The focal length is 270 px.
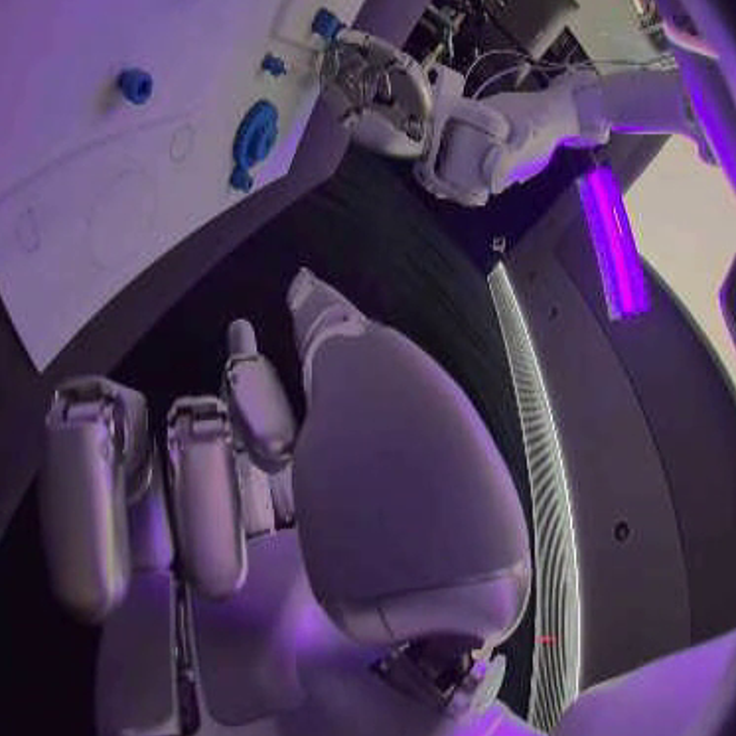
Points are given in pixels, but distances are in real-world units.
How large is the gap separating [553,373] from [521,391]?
24.4 centimetres

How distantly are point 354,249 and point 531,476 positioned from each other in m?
1.403

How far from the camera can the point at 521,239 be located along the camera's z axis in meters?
2.602

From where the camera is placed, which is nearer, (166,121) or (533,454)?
(166,121)

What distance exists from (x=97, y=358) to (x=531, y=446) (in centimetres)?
184.8

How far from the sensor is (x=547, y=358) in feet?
5.602

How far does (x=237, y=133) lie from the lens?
18.8 cm

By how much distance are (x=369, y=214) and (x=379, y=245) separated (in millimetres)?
273

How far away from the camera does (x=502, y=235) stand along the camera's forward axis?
2.645 metres

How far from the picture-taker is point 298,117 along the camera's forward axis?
287mm

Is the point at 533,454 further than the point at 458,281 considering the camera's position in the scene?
No

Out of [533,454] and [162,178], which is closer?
[162,178]

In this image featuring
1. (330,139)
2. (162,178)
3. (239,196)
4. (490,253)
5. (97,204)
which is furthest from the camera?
(490,253)

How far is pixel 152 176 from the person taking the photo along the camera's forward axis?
0.404 ft

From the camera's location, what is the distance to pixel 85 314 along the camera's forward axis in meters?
0.117

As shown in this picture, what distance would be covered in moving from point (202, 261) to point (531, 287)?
102.30 inches

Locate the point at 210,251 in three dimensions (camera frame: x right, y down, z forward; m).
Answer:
(-0.198, -0.123, 0.289)

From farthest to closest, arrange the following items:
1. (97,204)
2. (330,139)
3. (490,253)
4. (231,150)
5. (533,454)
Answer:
(490,253) > (533,454) > (330,139) > (231,150) > (97,204)

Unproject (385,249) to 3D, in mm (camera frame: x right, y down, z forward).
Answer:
(115, -552, 1510)

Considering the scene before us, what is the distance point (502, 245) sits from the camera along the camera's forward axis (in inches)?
106.53

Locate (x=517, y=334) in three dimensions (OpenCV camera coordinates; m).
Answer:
(1.257, -0.220, 2.063)

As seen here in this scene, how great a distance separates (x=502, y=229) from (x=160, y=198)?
124.19 inches

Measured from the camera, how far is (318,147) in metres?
0.454
